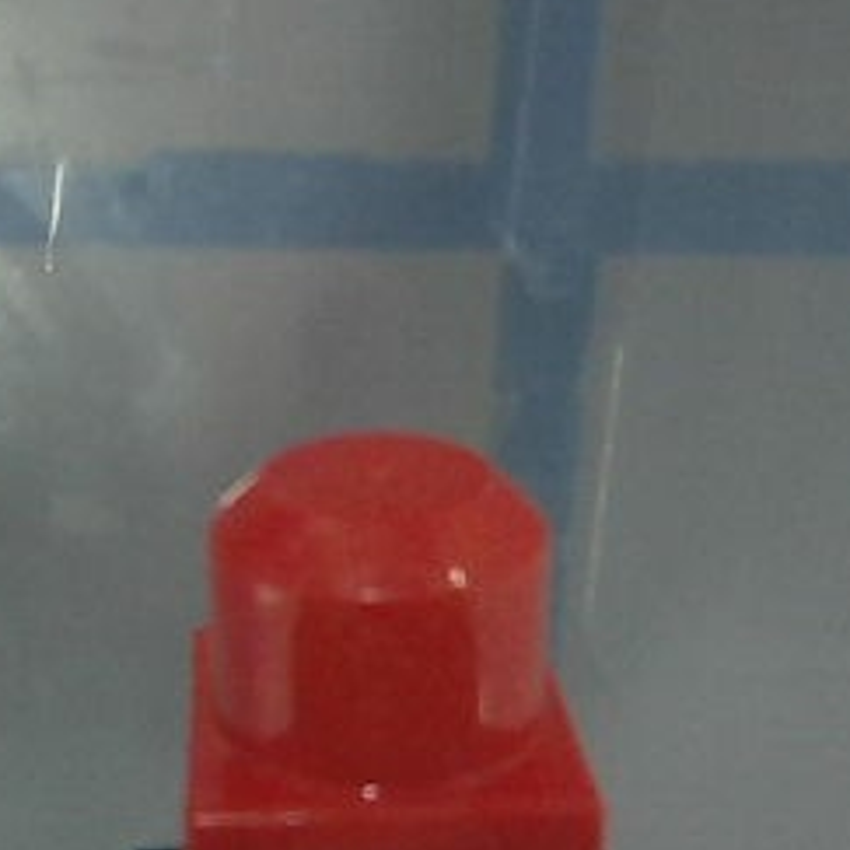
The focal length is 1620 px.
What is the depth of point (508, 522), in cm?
12.3
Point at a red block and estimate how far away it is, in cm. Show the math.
Pixel: (390, 806)
Endpoints: (187, 816), (603, 816)
Size in the image = 603 − 187 = 416 px
Actual size ≈ 3.0 cm
Depth = focal length × actual size ÷ size in the image = 1620 × 3.0 ÷ 416 = 11.7 cm
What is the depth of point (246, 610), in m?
0.123
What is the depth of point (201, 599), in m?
0.174
